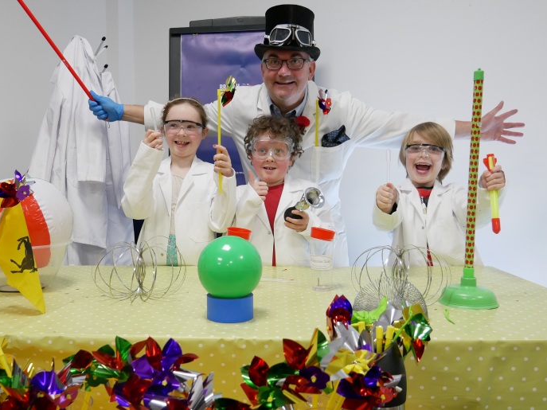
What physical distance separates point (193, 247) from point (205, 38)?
1545mm

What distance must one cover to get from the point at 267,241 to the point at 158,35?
222 cm

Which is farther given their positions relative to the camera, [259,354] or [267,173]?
[267,173]

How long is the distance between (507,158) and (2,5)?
297 centimetres

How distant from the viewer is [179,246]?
2.17 meters

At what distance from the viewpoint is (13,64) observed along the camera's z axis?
288 cm

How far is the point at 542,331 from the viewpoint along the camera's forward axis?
46.8 inches

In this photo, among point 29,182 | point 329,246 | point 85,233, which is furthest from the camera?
point 85,233

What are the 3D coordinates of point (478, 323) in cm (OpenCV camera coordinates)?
(48, 28, 124)

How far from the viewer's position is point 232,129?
2.77 meters

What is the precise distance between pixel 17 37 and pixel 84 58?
527mm

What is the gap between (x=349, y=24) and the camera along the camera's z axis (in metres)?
3.36

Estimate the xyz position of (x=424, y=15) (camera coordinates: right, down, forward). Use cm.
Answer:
(90, -114, 315)

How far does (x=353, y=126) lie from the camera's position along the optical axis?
2.74 meters

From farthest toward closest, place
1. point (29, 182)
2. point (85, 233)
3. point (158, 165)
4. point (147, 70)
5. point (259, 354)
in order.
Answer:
point (147, 70)
point (85, 233)
point (158, 165)
point (29, 182)
point (259, 354)

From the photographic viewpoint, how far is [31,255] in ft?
4.32

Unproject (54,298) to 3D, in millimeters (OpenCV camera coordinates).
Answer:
(-615, 262, 1411)

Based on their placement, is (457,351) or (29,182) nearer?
(457,351)

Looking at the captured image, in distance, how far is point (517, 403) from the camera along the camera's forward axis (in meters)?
1.15

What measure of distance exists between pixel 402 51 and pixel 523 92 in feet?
2.40

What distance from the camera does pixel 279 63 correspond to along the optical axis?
2.53 m

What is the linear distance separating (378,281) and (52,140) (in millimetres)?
1980

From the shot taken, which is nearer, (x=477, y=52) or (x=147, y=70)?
(x=477, y=52)
